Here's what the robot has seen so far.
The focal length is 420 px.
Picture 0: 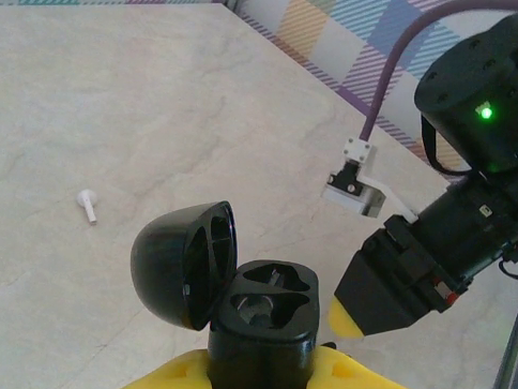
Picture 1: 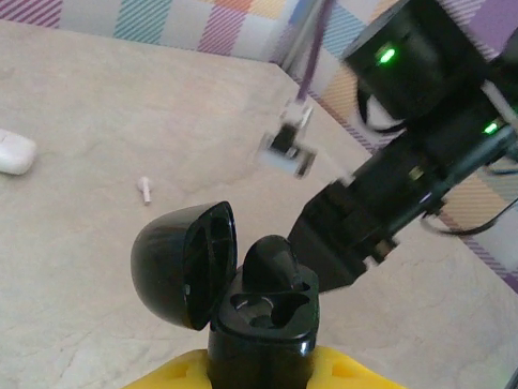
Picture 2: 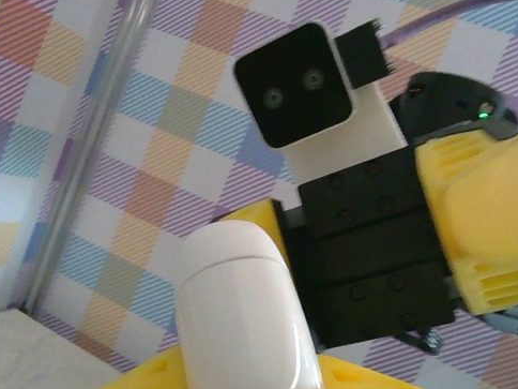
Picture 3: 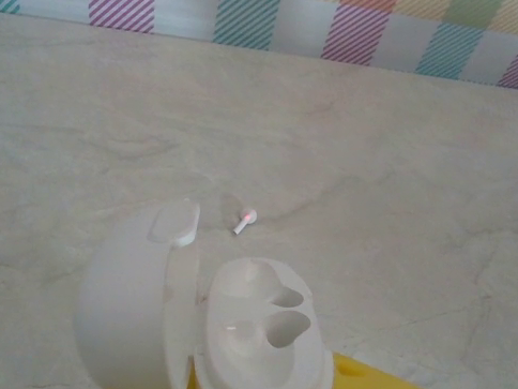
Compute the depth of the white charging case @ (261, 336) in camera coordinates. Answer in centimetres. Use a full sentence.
The white charging case @ (261, 336) sits 6.8 centimeters from the camera.
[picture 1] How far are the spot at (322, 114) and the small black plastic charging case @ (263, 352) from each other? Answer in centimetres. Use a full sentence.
As the crow flies, the spot at (322, 114) to the small black plastic charging case @ (263, 352) is 81.7 centimeters.
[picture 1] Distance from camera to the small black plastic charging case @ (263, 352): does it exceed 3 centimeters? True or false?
True.
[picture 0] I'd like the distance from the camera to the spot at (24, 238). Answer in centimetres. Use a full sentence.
From where the picture was taken, the spot at (24, 238) is about 32.0 centimeters away.
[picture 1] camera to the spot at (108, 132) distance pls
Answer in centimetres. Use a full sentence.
Along the camera's viewing axis, the spot at (108, 132) is 48.0 centimeters out.
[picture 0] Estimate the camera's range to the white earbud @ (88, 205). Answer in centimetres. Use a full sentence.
The white earbud @ (88, 205) is at a depth of 35.3 centimeters.
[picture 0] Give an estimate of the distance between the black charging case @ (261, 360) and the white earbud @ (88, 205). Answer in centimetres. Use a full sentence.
As the crow flies, the black charging case @ (261, 360) to the white earbud @ (88, 205) is 31.9 centimeters.
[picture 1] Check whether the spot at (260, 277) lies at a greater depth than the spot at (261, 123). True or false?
False.
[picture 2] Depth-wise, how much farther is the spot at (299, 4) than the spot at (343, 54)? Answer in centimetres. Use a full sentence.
Taking the spot at (343, 54) as the reference, the spot at (299, 4) is farther away by 60.6 centimeters.
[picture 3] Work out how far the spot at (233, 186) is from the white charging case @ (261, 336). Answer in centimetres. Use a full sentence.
Measured point to point, the spot at (233, 186) and the white charging case @ (261, 336) are 36.7 centimeters apart.
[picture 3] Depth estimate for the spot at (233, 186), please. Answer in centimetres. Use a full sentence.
The camera is separated from the spot at (233, 186) by 43.3 centimeters.
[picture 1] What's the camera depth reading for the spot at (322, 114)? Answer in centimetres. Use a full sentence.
Looking through the camera, the spot at (322, 114) is about 85.4 centimeters away.
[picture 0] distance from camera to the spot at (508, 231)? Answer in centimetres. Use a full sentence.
The distance between the lens and the spot at (508, 231) is 26.1 centimeters.
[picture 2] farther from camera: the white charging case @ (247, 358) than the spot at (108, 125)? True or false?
False.
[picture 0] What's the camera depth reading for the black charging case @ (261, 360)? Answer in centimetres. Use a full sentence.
The photo places the black charging case @ (261, 360) at a depth of 6.9 centimeters.
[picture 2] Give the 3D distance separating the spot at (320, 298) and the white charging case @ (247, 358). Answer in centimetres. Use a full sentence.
The actual distance between the spot at (320, 298) and the white charging case @ (247, 358) is close to 11.9 centimeters.
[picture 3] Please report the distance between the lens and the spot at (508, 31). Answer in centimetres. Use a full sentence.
Measured from the camera, the spot at (508, 31) is 71.0 centimeters away.
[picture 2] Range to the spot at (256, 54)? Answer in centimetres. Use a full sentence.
The distance between the lens and the spot at (256, 54) is 17.0 centimeters.
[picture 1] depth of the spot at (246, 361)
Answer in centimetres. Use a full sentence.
The scene depth at the spot at (246, 361) is 7.0 centimeters.
